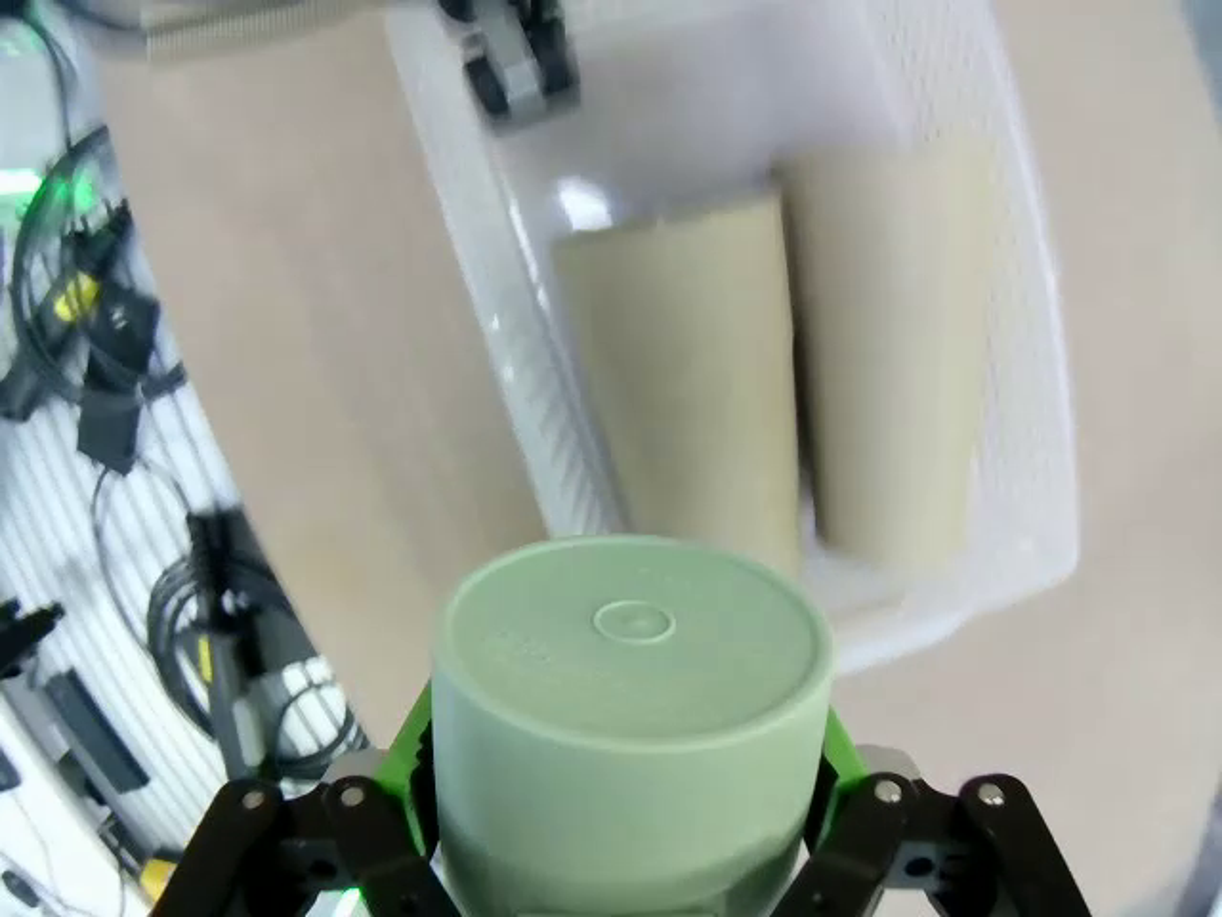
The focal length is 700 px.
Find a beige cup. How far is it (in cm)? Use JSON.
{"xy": [680, 319], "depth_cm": 20.9}
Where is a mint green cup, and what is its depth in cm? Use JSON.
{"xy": [634, 686], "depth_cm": 9.0}
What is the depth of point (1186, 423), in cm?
30.5
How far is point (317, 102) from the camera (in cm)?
26.9
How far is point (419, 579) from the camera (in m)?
0.343
